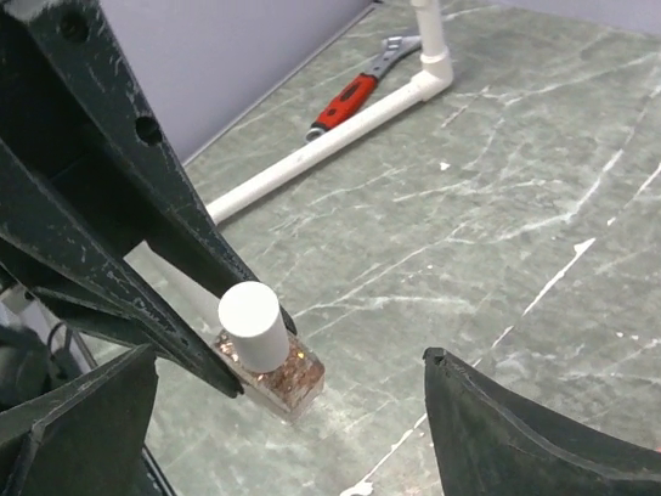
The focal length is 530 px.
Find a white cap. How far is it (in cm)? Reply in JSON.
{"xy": [248, 306], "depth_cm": 13.6}
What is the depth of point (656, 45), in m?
0.577
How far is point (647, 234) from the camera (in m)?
0.460
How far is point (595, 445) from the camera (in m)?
0.077
